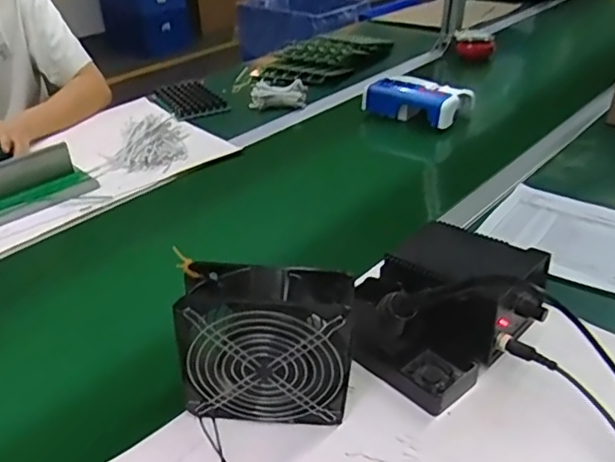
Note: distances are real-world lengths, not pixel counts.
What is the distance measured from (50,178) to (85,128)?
17.6 centimetres

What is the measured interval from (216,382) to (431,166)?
0.805m

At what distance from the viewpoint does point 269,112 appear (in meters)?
1.215

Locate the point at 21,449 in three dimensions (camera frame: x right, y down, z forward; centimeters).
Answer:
(-34.3, 26.1, 65.3)

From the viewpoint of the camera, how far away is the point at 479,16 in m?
1.748

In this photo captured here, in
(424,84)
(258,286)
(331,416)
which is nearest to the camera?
(258,286)

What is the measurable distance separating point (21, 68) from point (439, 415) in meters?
1.085

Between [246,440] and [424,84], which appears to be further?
[424,84]

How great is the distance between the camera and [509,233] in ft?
2.675

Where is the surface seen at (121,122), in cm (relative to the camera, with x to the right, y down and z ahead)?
(-35.1, -20.2, 108.7)

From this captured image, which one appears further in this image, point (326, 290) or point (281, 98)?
point (281, 98)

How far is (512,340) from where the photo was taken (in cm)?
57.9

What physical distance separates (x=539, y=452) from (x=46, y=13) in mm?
1177

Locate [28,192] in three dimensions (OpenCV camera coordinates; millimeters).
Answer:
(-440, -60, 890)

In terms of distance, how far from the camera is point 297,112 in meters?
1.199

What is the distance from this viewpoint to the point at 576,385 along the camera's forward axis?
545 mm

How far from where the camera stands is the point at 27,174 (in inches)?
35.59

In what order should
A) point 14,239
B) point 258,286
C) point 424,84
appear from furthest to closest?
1. point 424,84
2. point 14,239
3. point 258,286

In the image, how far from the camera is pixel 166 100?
1.227 meters

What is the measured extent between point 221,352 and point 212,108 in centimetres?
80.1

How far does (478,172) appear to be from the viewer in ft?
3.973

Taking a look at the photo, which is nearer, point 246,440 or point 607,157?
point 246,440

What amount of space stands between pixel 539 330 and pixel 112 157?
740mm
